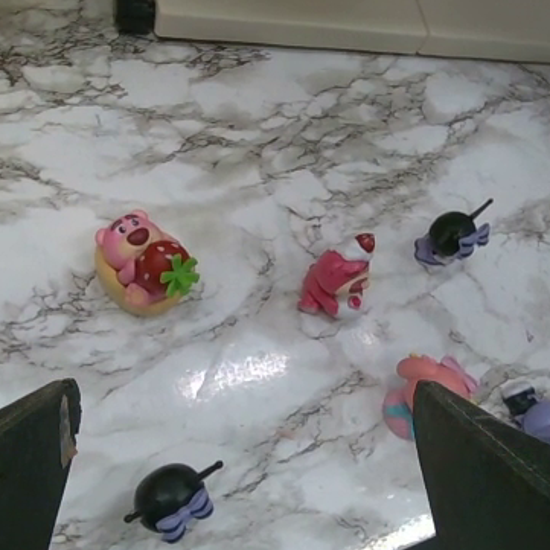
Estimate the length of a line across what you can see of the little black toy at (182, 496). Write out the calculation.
Physical span ≈ 3.8 cm
Edge pixels: (142, 481), (211, 508)
Apparent span = √((211 - 142)² + (508 - 481)²) = 74 px
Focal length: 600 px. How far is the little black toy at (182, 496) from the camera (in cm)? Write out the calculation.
Distance = focal length · physical span / apparent span = 600 · 3.8 / 74 = 30.8 cm
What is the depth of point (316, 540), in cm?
36.6
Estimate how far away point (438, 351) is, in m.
0.436
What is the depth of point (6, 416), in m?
0.117
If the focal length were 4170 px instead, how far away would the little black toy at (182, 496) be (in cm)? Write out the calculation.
Distance = focal length · physical span / apparent span = 4170 · 3.8 / 74 = 214.1 cm
